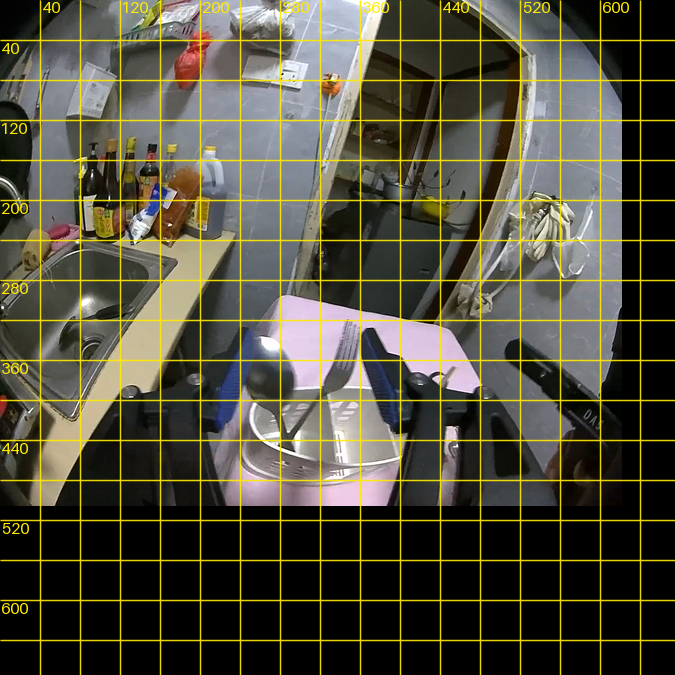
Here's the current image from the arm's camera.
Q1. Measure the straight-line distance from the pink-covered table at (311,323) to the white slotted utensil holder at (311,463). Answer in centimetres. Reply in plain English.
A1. ~31.0 cm

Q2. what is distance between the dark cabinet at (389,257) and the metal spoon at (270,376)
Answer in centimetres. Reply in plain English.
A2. Around 112.7 cm, point to point.

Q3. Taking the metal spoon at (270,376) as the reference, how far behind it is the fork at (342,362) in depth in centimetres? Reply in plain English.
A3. My estimate is 3.7 cm.

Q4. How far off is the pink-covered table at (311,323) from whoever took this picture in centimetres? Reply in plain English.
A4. It's roughly 44.1 cm from the lens.

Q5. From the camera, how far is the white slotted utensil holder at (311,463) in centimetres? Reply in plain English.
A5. It's about 13.4 cm away.

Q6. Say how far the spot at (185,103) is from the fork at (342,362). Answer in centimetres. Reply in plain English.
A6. approx 74.2 cm

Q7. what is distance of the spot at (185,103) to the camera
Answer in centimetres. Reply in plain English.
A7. It's about 49.7 cm away.

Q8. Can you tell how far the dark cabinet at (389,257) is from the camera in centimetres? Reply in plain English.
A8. Looks like 117.6 cm.

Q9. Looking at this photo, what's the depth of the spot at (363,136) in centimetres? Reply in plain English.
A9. The spot at (363,136) sits about 168.9 cm away.

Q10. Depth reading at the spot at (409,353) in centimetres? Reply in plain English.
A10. That's 43.2 cm.

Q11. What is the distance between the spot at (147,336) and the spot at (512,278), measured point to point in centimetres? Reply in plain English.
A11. Best guess: 115.8 cm.

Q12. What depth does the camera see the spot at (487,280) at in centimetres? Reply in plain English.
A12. I'd say 79.8 cm.

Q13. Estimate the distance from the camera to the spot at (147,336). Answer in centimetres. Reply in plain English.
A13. Roughly 29.8 cm from the viewpoint.

